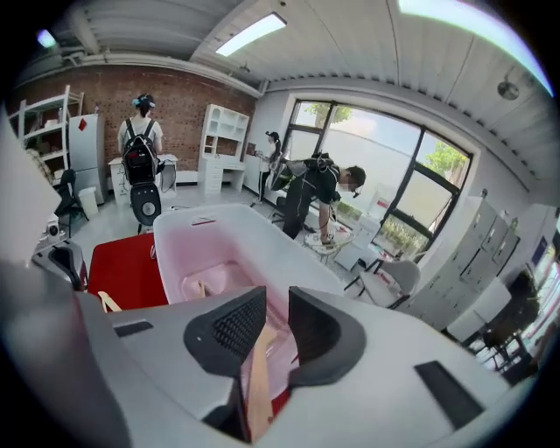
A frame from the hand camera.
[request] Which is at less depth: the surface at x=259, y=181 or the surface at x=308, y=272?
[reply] That would be the surface at x=308, y=272.
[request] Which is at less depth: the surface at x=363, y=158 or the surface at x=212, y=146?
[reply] That would be the surface at x=363, y=158.
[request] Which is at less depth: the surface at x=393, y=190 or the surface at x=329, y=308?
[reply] That would be the surface at x=329, y=308.
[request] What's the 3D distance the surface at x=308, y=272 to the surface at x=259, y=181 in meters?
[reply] I'd say 3.3m.
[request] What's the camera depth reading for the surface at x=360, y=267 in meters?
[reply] The depth is 1.8m.
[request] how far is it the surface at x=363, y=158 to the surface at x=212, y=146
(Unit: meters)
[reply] It comes to 3.4m.
